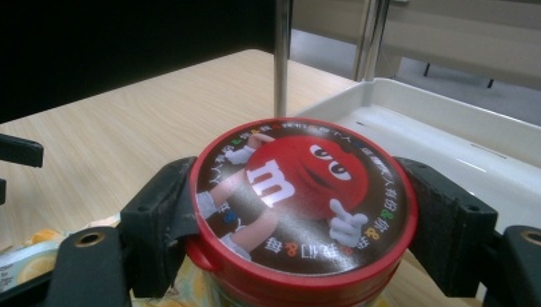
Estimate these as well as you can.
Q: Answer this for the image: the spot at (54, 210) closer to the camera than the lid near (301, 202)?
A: No.
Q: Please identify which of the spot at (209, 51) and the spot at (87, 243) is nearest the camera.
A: I'd say the spot at (87, 243).
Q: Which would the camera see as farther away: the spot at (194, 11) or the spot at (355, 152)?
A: My answer is the spot at (194, 11).
